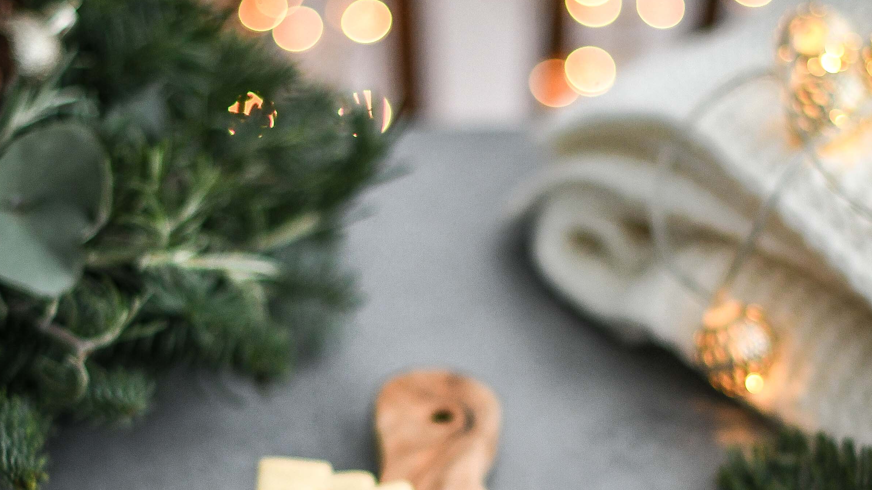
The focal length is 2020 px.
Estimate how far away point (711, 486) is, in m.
0.742
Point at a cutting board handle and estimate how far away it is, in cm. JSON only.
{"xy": [439, 445], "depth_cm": 73.5}
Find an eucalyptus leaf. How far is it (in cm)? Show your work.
Position in the image: (44, 207)
Edge pixels: (22, 288), (70, 122)
Size in pixels = √((70 - 22)² + (288 - 122)²) = 173 px
Real size ≈ 5.9 cm
Distance = focal length · real size / size in pixels = 2020 · 5.9 / 173 = 68.9 cm
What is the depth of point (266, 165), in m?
0.767
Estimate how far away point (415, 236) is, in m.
0.905
